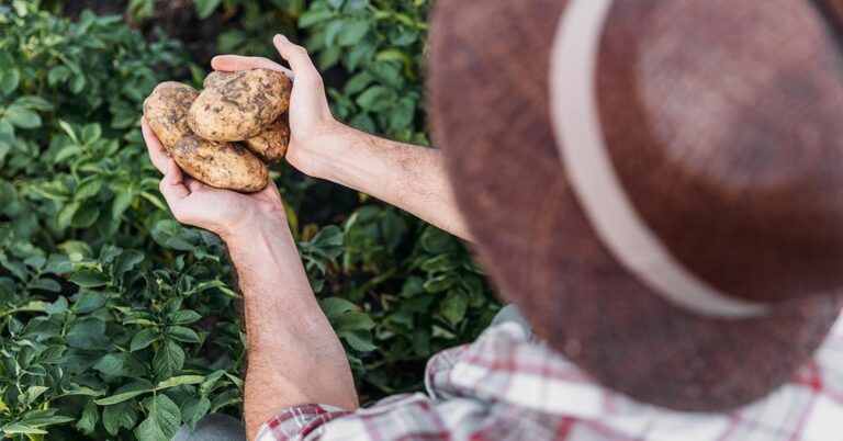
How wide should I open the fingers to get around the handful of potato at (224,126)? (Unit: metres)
Around 0.124 metres across.

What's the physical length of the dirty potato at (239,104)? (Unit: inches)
Maybe 3.8 inches.

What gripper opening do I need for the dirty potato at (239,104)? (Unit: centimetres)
Probably around 5.9 centimetres.

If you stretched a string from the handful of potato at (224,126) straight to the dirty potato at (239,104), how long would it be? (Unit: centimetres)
Best guess: 2.4 centimetres.

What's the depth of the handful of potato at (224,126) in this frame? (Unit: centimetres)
Somewhere near 113.4 centimetres.

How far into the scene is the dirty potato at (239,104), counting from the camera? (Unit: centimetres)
I'd say 113.4 centimetres.

